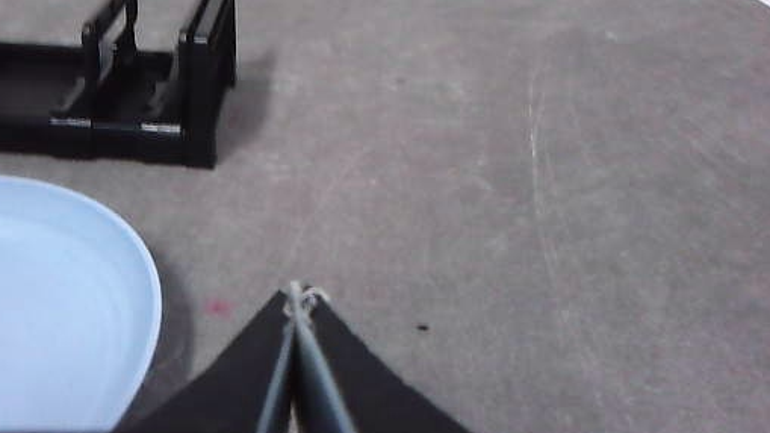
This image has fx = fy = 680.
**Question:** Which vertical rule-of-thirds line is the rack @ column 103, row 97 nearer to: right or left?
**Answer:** Left.

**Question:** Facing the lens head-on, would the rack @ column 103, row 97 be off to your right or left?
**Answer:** Right.

